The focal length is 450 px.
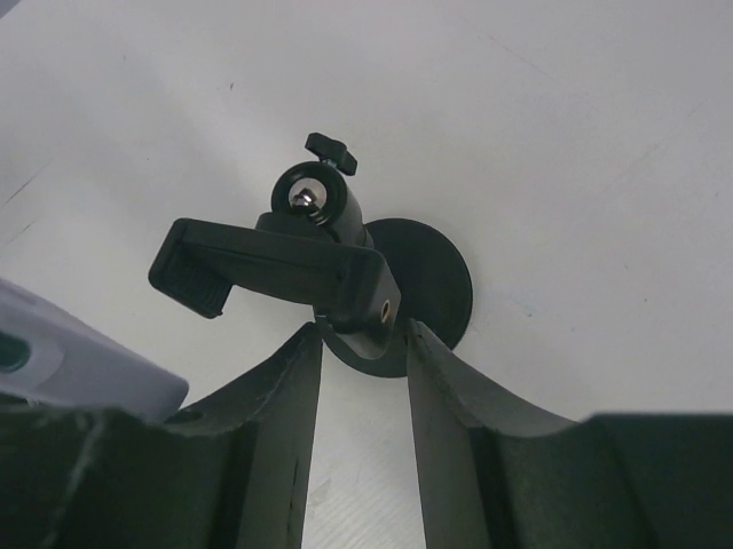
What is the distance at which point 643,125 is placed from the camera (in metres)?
0.315

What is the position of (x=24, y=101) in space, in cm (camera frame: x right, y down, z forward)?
(-34.8, -18.2, 44.9)

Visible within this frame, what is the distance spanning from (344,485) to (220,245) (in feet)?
0.718

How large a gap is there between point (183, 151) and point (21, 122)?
0.197 meters

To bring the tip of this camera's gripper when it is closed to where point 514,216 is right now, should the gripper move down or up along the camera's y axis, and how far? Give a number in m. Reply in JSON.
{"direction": "up", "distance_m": 0.063}

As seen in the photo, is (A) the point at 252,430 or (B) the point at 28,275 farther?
(B) the point at 28,275

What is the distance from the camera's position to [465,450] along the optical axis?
2.44 inches

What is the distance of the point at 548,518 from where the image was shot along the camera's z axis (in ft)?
0.141

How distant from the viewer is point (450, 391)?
88 millimetres

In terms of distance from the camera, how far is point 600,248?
30.0 cm

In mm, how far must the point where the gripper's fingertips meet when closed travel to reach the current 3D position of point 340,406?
174

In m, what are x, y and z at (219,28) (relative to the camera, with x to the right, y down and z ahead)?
(-0.141, -0.239, 0.419)

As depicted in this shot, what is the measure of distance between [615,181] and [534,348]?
0.131m

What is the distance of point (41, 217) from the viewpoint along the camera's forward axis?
1.330 ft

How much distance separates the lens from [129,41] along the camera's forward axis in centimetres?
43.9

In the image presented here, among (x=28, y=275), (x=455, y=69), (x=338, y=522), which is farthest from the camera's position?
(x=28, y=275)

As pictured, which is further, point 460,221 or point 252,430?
point 460,221

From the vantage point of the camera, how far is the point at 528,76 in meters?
0.342

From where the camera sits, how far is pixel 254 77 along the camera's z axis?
15.56 inches

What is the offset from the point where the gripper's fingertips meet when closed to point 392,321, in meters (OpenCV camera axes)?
(0.009, -0.005, -0.009)

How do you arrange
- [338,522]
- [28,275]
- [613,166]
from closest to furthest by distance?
[338,522], [613,166], [28,275]

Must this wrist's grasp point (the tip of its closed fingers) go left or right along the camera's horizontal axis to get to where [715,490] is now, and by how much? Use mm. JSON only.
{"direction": "right", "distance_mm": 25}

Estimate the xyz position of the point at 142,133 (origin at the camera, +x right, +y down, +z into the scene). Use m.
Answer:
(-0.206, -0.135, 0.406)

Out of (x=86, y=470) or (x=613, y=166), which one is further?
(x=613, y=166)

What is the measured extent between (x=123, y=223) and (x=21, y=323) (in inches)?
13.91

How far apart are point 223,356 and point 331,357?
0.276 ft

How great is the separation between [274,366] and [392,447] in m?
0.214
